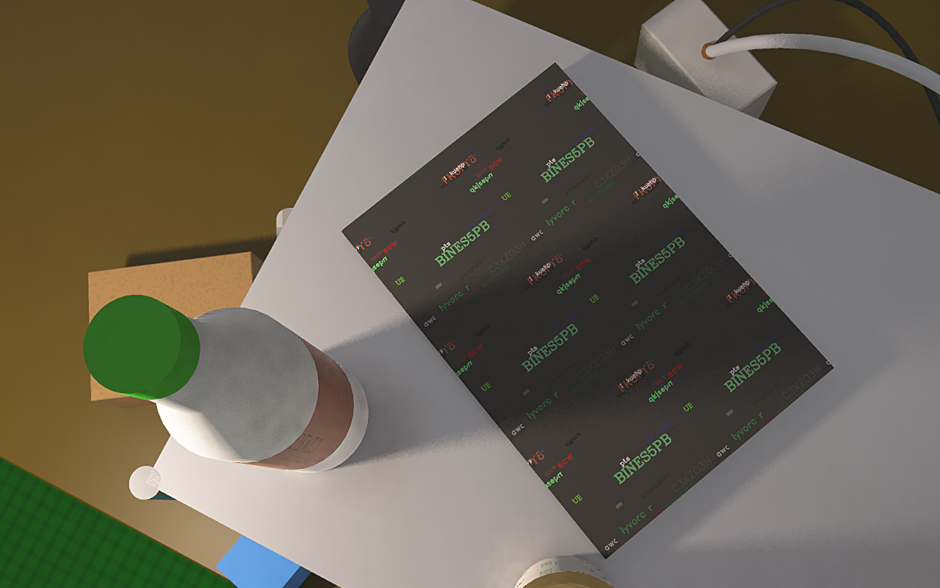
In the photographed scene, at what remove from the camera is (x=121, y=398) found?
89.0 centimetres

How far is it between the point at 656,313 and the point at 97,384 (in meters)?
0.580

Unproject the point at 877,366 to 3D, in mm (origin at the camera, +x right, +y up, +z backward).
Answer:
(208, -37, -504)

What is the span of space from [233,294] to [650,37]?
1.462 feet

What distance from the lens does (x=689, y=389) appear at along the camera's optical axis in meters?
0.498

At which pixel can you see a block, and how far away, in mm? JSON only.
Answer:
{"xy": [260, 567], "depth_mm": 838}

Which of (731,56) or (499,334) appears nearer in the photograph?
(499,334)

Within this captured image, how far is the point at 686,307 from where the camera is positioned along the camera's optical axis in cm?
50.7

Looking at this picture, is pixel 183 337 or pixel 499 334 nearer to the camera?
pixel 183 337

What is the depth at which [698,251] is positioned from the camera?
51.3 centimetres

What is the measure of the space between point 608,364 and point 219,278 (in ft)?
1.638

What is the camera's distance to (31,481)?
190.2cm

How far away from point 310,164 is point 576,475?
584mm

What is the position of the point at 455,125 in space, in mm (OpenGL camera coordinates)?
(-8, 93, -549)

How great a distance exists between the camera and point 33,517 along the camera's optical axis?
1887mm

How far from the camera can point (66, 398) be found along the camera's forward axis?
3.150 ft

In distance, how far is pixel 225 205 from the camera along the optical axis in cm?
98.9

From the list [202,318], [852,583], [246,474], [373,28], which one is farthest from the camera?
[373,28]
